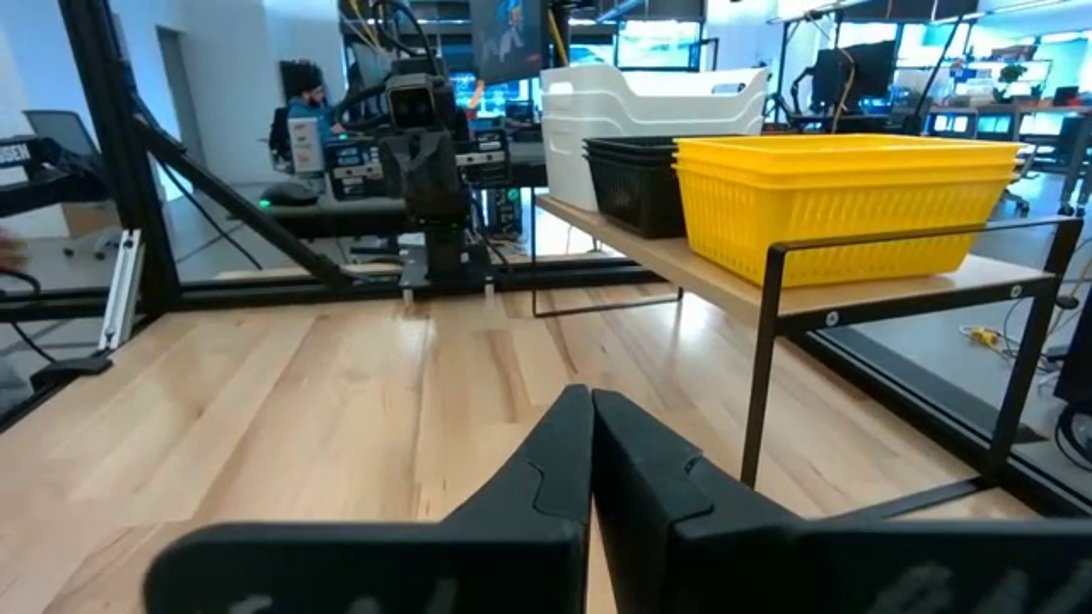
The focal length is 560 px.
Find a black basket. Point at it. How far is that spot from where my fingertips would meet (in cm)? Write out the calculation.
Where the fingertips would meet: pixel (599, 405), depth ~ 10.9 cm
Black basket: pixel (638, 198), depth ~ 39.8 cm
Forward = object depth - fingertip depth = 39.8 - 10.9 = 28.9 cm
Right of the fingertips ~ 5.7 cm
Down from the fingertips ~ -9.8 cm
Distance = sqrt(forward**2 + right**2 + down**2) = sqrt(28.9**2 + 5.7**2 + (-9.8)**2) = 31.0 cm
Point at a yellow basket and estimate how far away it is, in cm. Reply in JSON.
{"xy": [772, 188], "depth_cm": 26.5}
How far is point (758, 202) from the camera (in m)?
0.28
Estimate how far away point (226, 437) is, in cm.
43.6
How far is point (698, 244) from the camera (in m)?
0.36
